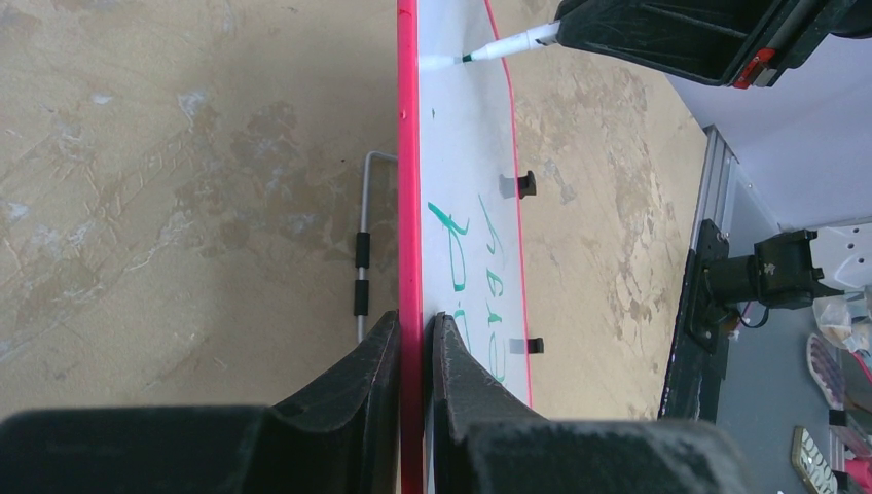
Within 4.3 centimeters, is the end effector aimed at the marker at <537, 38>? no
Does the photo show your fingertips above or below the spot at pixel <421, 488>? Above.
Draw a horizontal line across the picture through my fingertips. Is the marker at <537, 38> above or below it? Above.
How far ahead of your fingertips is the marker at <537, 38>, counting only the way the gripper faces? 13.9 centimeters forward.
